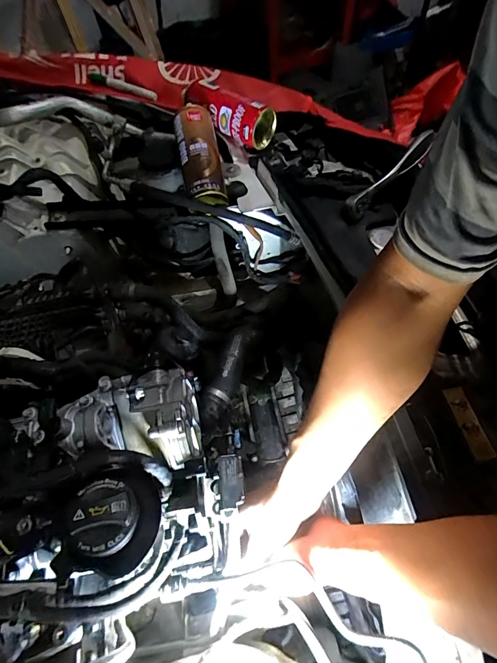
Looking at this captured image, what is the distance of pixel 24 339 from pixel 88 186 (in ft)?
1.02

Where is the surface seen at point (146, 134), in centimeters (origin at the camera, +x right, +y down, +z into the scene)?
(-19.9, -38.4, 70.8)

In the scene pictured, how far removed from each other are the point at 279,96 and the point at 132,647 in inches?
33.23

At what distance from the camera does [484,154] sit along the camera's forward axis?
24.1 cm

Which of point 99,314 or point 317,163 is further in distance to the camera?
point 317,163

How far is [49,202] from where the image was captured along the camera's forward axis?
22.91 inches

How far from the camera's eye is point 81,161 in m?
0.68

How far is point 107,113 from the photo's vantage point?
2.236 ft

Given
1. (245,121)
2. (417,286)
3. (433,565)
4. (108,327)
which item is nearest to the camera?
(433,565)

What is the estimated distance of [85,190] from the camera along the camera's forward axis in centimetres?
64.1

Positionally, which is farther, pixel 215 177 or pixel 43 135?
pixel 43 135

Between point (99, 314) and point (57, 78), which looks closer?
point (99, 314)

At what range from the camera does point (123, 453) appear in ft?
1.08

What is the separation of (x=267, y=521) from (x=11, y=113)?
2.372 ft

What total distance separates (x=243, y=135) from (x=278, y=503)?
563 millimetres

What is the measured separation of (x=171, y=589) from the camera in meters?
0.34

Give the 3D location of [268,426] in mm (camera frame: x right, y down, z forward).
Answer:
(52, 240, 921)

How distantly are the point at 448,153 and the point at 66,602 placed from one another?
17.50 inches

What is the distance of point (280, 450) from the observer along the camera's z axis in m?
0.89

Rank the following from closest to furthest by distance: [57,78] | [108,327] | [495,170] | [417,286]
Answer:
1. [495,170]
2. [417,286]
3. [108,327]
4. [57,78]

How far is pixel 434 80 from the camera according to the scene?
197.2 centimetres

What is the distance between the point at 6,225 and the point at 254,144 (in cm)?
41.7

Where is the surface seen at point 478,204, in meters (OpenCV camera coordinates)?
(0.159, -0.087, 0.252)
